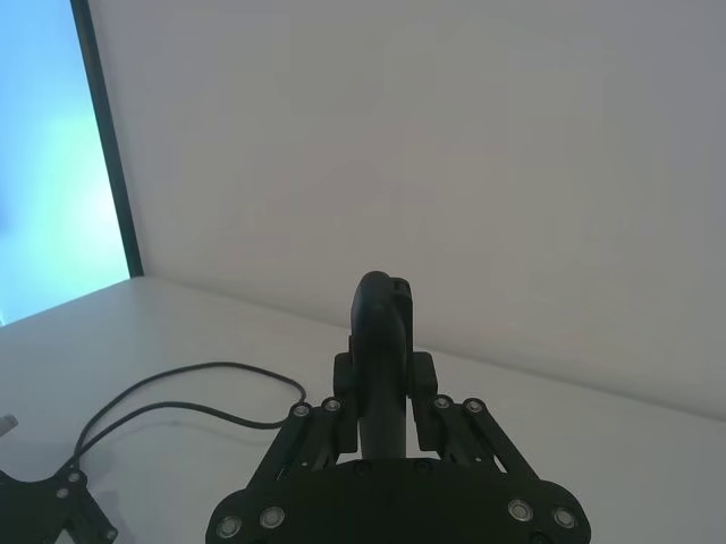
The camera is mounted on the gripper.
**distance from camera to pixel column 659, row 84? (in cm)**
39.0 cm

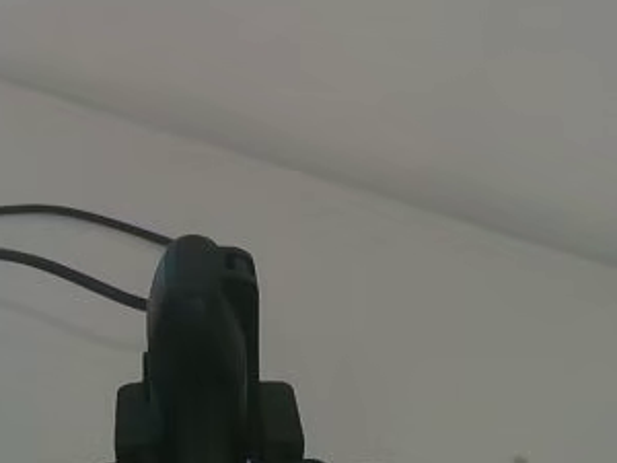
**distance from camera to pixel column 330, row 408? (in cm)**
38.7 cm

